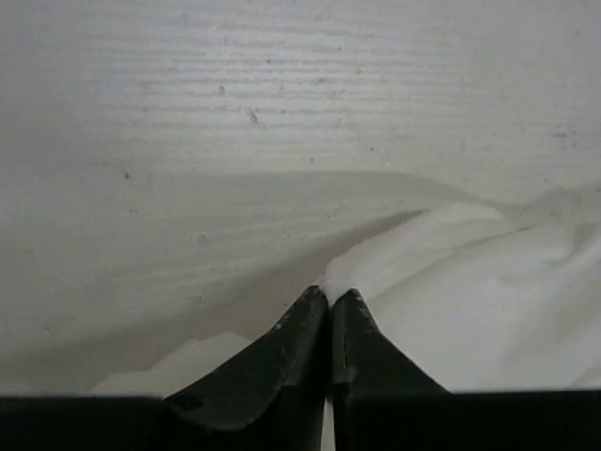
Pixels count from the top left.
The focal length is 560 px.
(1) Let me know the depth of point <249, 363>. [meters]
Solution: about 0.093 m
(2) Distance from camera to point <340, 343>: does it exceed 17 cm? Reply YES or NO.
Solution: NO
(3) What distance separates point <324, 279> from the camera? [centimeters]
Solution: about 19.1 cm
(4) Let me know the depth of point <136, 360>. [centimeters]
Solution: about 17.6 cm
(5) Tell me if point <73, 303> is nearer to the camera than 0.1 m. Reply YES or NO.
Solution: NO
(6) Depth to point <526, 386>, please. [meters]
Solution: about 0.213 m
